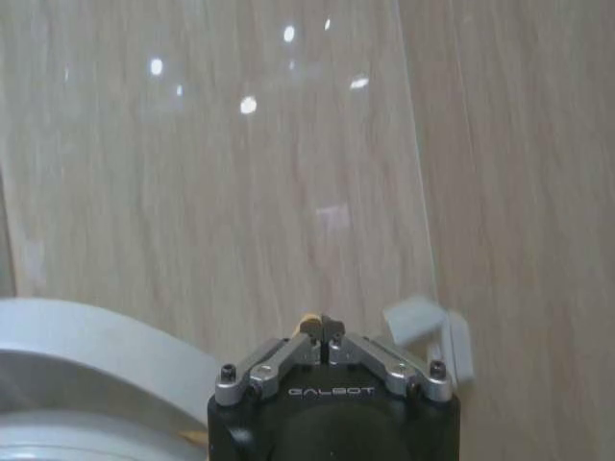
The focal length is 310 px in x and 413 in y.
The spot at pixel x=346, y=73 has a depth from the camera of 22.1in.
Looking through the camera, the spot at pixel x=303, y=157 is about 22.2in away.
The spot at pixel x=116, y=179 sits 22.5in from the camera.
